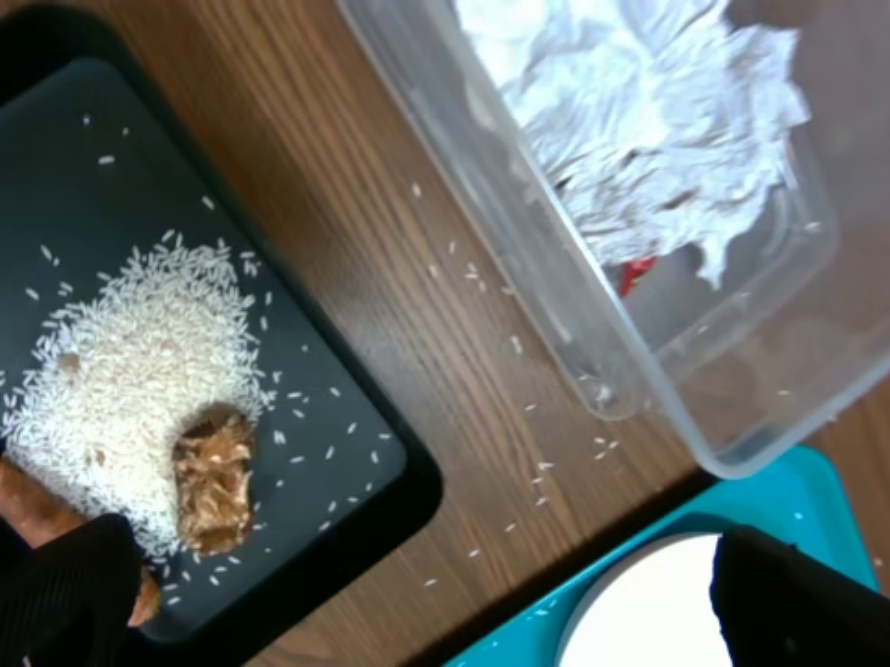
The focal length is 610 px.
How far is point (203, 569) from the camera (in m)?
0.310
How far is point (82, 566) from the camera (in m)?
0.080
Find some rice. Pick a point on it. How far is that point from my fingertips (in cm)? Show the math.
Where the fingertips would meet: at (422, 548), depth: about 9.5 cm
Rice: at (156, 345), depth: about 28.0 cm
Ahead = object depth - fingertip depth = 28.0 - 9.5 = 18.5 cm
Right of the fingertips: about -12.6 cm
Down from the fingertips: about -2.9 cm
Straight-line distance = sqrt(ahead^2 + right^2 + down^2) = sqrt(18.5^2 + (-12.6)^2 + (-2.9)^2) = 22.6 cm
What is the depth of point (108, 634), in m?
0.087
